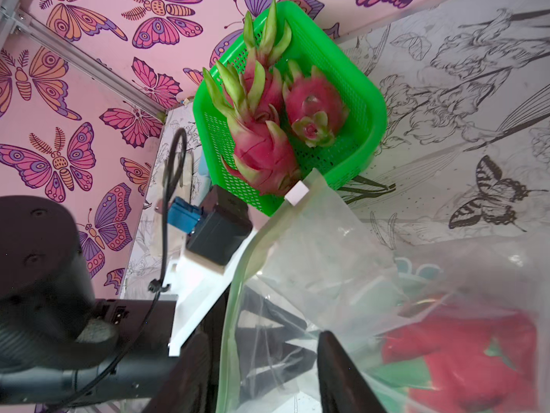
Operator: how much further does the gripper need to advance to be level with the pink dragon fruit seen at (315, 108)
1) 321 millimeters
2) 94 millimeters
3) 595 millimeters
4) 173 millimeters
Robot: 1
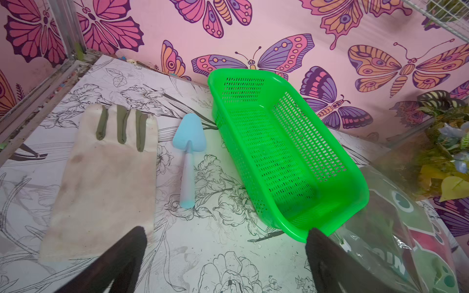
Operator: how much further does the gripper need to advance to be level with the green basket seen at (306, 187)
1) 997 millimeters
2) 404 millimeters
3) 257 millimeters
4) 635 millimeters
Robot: 3
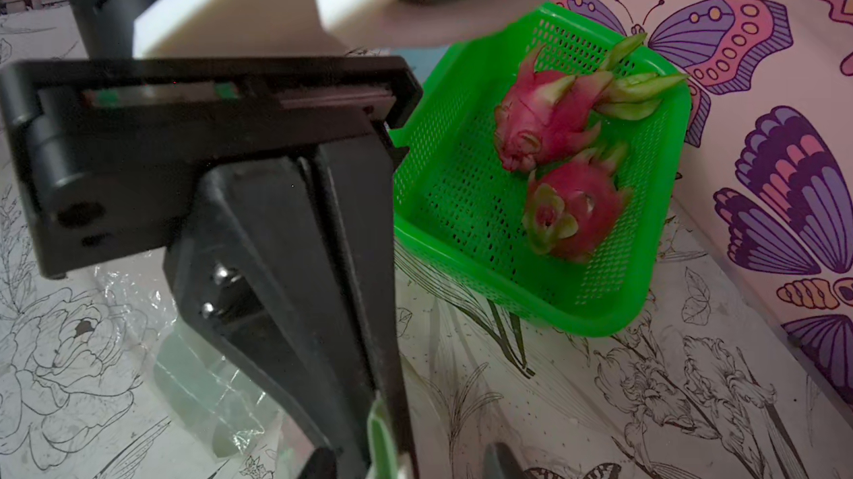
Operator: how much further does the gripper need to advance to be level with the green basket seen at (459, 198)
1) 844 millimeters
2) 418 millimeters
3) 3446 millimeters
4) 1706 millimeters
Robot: 2
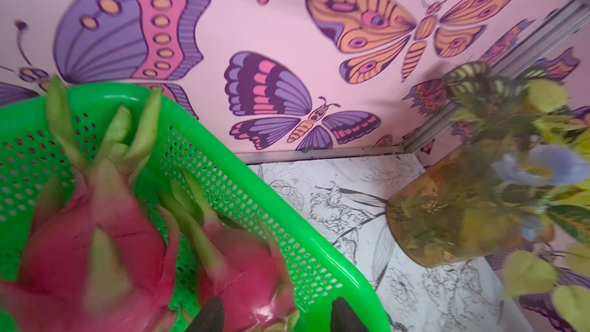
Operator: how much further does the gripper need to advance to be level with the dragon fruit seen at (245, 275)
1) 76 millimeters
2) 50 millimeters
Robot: 1
